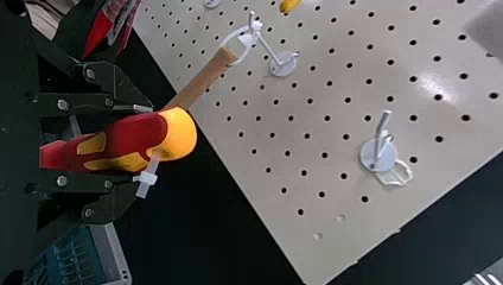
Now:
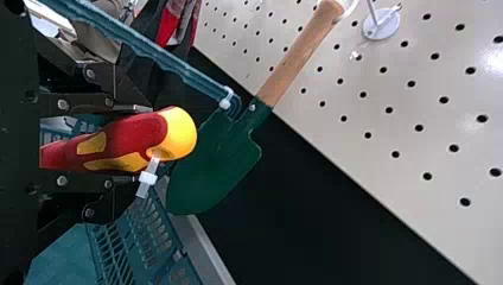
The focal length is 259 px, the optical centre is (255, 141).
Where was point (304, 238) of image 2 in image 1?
[195, 223]
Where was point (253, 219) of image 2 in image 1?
[160, 202]
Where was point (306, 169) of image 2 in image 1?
[208, 169]
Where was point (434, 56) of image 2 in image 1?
[310, 101]
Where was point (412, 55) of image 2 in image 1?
[297, 96]
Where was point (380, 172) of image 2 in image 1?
[255, 181]
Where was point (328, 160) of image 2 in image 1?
[224, 165]
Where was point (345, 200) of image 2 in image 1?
[230, 198]
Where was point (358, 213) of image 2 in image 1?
[236, 209]
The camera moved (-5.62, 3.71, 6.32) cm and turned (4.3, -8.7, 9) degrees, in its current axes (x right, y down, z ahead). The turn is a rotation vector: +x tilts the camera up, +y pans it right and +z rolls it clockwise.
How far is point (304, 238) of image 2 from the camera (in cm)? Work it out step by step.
In image 1: (195, 223)
Lens distortion: small
With the camera's turn undone = (195, 223) rotated by (-4.3, 8.7, -9) degrees = (249, 249)
Shift in x = 249 - 304 = -55 px
Pixels from centre = 249 - 255 = -6 px
Depth = (focal length × move right - pixels from centre × move ahead) / shift = (259 × (-5.62) - (-6) × 6.32) / (-55) = (-1455.58 - (-37.92)) / (-55) = -1417.66 / (-55) = 25.8 cm
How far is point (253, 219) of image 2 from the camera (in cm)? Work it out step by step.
In image 1: (160, 202)
Lens distortion: small
With the camera's turn undone = (160, 202) rotated by (-4.3, 8.7, -9) degrees = (213, 231)
Shift in x = 213 - 253 = -40 px
Pixels from centre = 213 - 255 = -42 px
Depth = (focal length × move right - pixels from centre × move ahead) / shift = (259 × (-5.62) - (-42) × 6.32) / (-40) = (-1455.58 - (-265.44)) / (-40) = -1190.14 / (-40) = 29.8 cm
